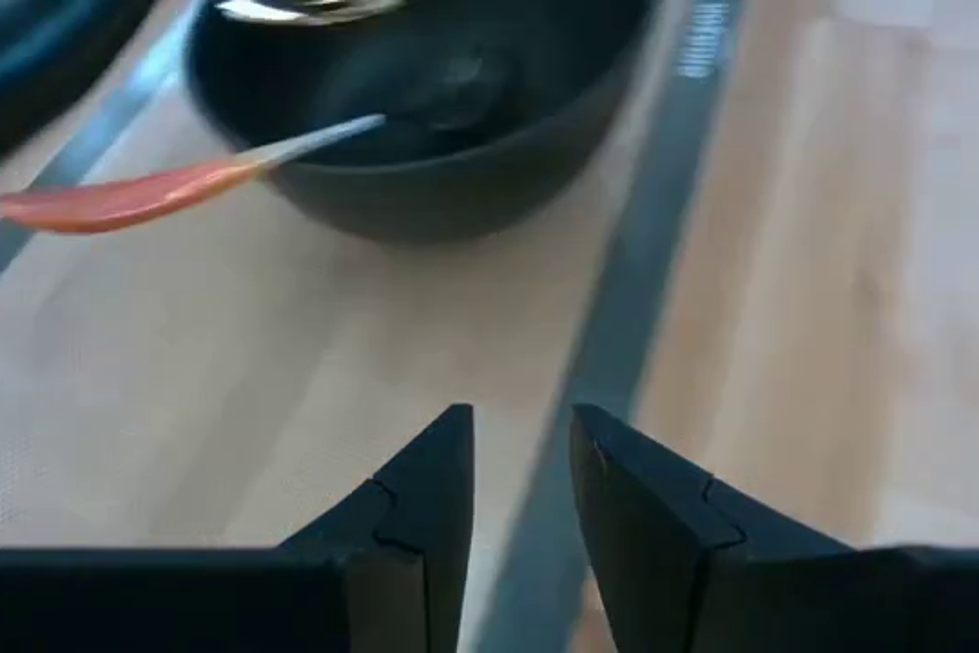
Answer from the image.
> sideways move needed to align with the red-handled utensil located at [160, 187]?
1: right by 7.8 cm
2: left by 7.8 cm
2: left by 7.8 cm
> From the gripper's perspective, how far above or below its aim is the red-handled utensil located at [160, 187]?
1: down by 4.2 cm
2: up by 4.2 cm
2: up by 4.2 cm
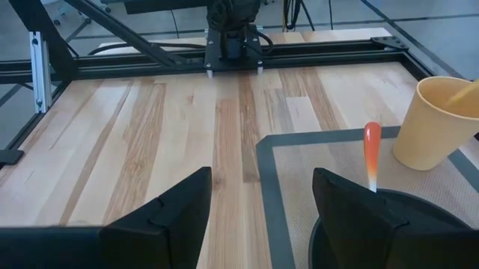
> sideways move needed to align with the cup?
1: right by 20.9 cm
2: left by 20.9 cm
1: right by 20.9 cm
